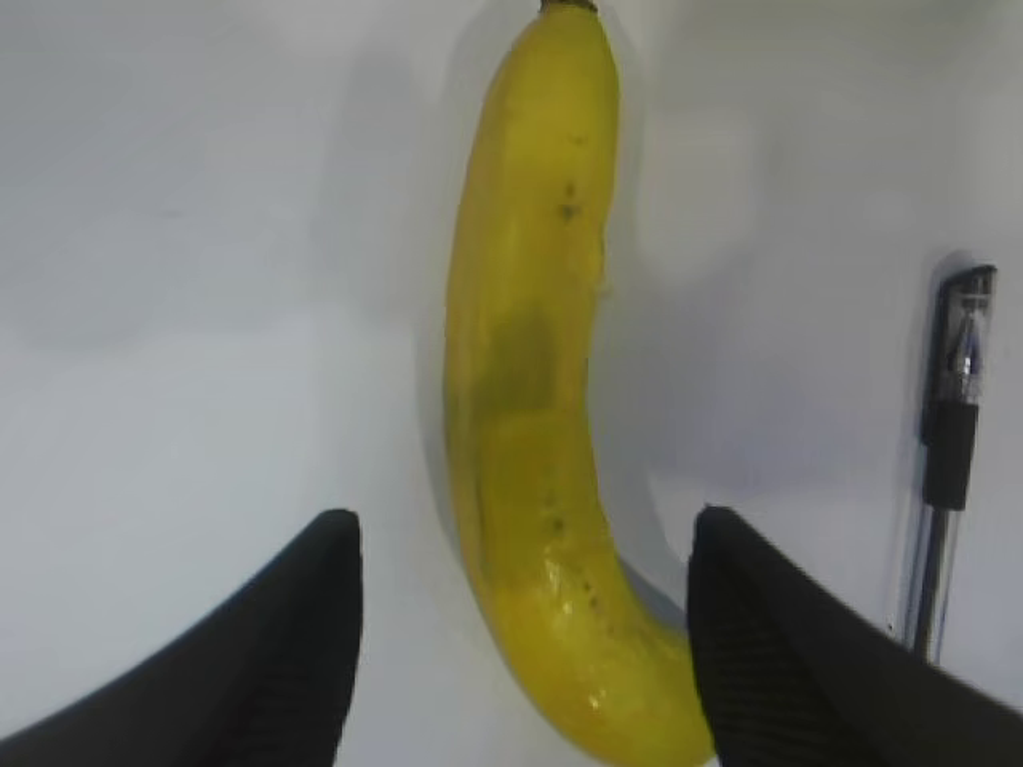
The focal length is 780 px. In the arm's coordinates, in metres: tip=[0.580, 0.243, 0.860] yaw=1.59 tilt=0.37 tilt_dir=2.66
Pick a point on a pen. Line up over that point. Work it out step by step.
Pen: at (956, 344)
Where the gripper would land: (481, 496)
Gap right in the image: about 0.136 m
Gap up in the image: about 0.032 m
Image right, in the arm's axes = (cos(yaw), sin(yaw)) = (cos(1.59), sin(1.59)) = (-0.019, 1.000)
Image up, in the arm's axes = (-sin(yaw), cos(yaw)) = (-1.000, -0.019)
Move = gap right * image right + gap up * image up = 0.136 * (-0.019, 1.000) + 0.032 * (-1.000, -0.019) = (-0.035, 0.135) m
Goal = tip + move = (0.580, 0.243) + (-0.035, 0.135) = (0.545, 0.378) m
Distance to move = sqrt((-0.035)^2 + 0.135^2) = 0.139 m
Lined up before moving (within 0.02 m)? 0.139 >= 0.02, so no
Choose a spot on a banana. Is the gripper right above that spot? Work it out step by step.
Banana: at (605, 671)
Where the gripper would land: (481, 496)
Gap right in the image: about 0.027 m
Gap up in the image: about -0.040 m
Image right, in the arm's axes = (cos(yaw), sin(yaw)) = (cos(1.59), sin(1.59)) = (-0.019, 1.000)
Image up, in the arm's axes = (-sin(yaw), cos(yaw)) = (-1.000, -0.019)
Move = gap right * image right + gap up * image up = 0.027 * (-0.019, 1.000) + (-0.040) * (-1.000, -0.019) = (0.039, 0.028) m
Goal = tip + move = (0.580, 0.243) + (0.039, 0.028) = (0.619, 0.271) m
Distance to move = sqrt(0.039^2 + 0.028^2) = 0.048 m
Lined up (within 0.02 m)? 0.048 >= 0.02, so no
